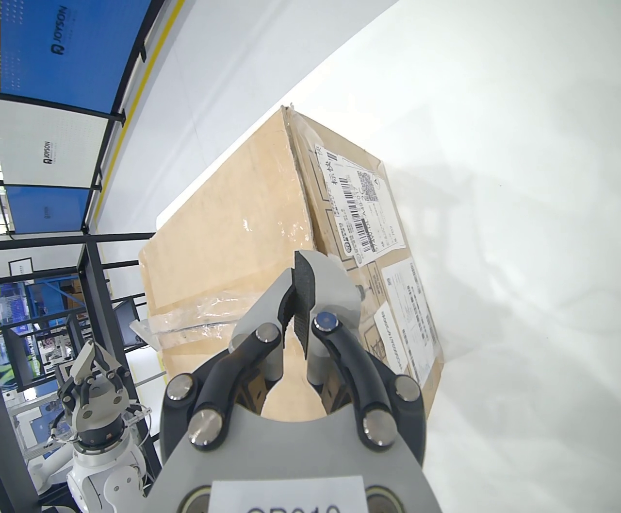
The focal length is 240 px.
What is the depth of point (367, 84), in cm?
25.7
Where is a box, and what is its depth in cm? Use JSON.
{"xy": [296, 186], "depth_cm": 14.0}
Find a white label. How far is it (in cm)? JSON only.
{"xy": [326, 494], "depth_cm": 5.7}
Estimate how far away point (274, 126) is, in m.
0.144
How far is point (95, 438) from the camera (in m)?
0.303
